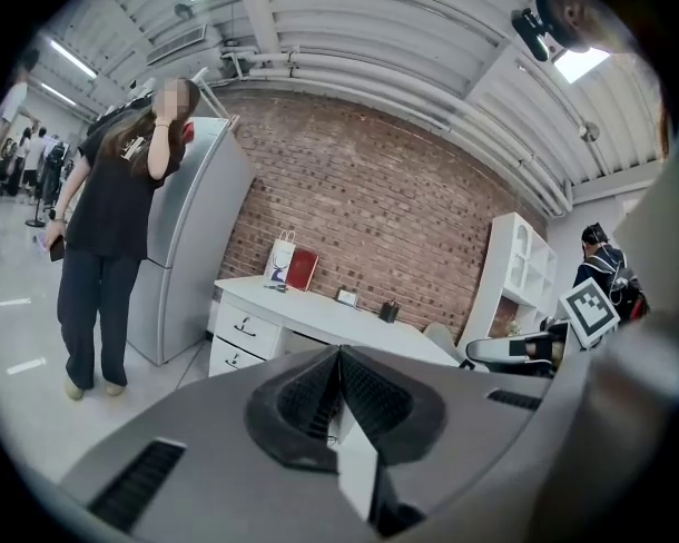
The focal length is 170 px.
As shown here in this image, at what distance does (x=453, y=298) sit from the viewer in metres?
1.279

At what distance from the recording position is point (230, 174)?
84.2 cm

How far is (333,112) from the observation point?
46.17 inches

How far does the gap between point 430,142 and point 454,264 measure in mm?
1140

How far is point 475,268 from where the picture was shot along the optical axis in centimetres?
127.8

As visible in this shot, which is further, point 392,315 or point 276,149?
point 276,149

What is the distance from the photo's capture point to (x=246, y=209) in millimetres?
1187

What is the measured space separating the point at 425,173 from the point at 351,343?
144.8cm

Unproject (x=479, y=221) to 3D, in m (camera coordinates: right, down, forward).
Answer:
(1.292, -0.445, 1.262)

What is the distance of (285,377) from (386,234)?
1.273 metres

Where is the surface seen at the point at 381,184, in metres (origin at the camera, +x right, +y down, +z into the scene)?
(0.333, -0.690, 1.216)

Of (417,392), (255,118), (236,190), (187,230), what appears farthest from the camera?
(255,118)

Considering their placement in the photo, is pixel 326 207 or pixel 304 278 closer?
pixel 304 278

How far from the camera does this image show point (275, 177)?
3.885 ft

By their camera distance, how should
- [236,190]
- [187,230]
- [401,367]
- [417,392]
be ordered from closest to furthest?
[417,392] < [401,367] < [187,230] < [236,190]

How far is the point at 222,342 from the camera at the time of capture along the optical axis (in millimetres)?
672

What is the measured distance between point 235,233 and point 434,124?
1970 millimetres

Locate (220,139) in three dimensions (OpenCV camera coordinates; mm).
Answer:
(-620, -690, 621)

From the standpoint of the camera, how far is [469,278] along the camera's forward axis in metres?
1.279

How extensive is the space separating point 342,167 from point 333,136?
1.078 feet

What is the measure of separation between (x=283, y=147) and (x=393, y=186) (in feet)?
3.213

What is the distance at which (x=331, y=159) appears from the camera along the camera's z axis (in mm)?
1193

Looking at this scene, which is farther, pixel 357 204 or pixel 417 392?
pixel 357 204
